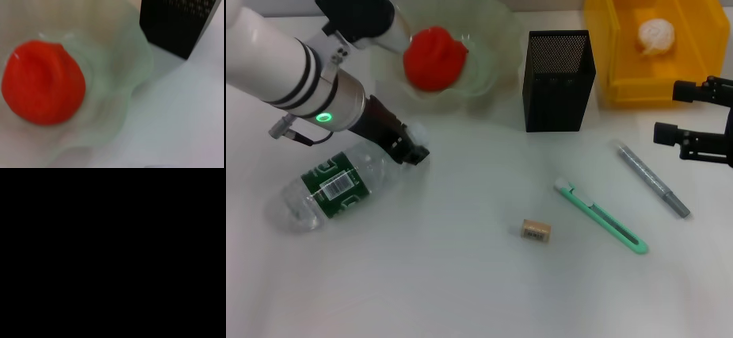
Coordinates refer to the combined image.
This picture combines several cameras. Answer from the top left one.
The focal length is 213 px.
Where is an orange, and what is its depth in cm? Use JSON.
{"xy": [42, 82], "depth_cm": 21.4}
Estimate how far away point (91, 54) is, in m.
0.284
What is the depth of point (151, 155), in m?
0.223
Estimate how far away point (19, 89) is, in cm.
21.3
